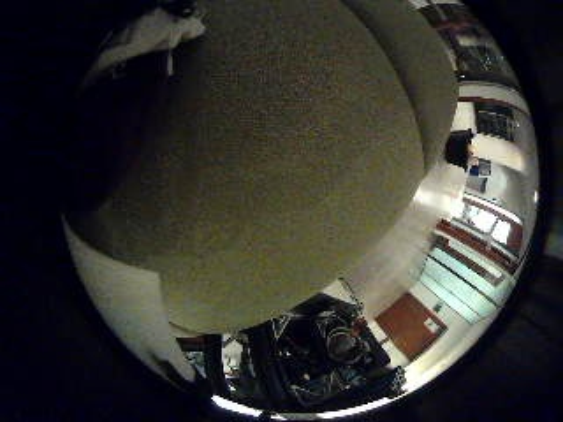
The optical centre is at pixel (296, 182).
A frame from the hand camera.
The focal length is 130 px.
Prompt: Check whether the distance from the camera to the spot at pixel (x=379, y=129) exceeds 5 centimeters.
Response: yes

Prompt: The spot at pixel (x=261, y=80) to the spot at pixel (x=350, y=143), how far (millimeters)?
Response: 74

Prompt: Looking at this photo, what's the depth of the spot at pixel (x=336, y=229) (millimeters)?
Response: 108

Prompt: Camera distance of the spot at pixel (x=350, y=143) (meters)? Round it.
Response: 0.09

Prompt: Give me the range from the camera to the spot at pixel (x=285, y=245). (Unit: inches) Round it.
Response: 4

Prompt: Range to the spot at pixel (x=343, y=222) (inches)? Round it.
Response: 4

